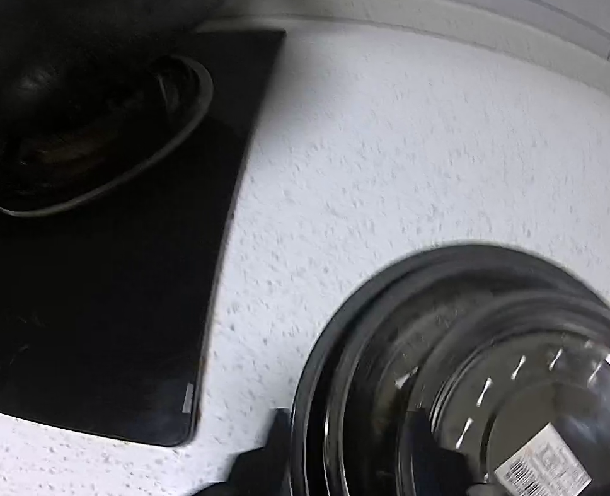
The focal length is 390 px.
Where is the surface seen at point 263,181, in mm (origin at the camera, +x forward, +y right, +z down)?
(233, -25, -41)

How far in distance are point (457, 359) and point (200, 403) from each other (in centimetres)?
10.9

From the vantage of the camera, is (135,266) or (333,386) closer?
(333,386)

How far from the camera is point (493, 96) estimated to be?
323 mm

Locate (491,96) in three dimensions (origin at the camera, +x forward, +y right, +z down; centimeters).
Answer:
(32.1, 17.0, -15.4)

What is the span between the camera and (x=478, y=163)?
0.257 meters

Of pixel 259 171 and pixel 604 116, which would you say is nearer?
pixel 259 171

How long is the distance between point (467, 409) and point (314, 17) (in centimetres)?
43.4

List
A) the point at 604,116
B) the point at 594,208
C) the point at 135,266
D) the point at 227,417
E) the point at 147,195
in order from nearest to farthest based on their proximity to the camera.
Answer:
the point at 227,417
the point at 135,266
the point at 147,195
the point at 594,208
the point at 604,116

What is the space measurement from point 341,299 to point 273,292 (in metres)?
0.033

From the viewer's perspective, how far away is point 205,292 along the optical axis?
0.182 m

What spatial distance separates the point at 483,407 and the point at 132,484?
0.152 meters

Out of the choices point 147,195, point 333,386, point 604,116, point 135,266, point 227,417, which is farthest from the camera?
point 604,116

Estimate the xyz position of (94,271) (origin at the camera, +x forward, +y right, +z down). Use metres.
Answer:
(0.188, -0.114, 0.008)

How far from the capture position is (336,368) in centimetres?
13.0

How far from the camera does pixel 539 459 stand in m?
0.120

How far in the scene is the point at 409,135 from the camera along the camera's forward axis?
26.7 cm

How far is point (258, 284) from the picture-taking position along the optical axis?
19.1 centimetres

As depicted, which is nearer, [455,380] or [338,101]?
[455,380]

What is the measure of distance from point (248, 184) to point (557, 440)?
0.212 metres

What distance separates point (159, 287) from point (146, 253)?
2.4 centimetres

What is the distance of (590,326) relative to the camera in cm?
13.3

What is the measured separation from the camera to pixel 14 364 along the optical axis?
0.156m
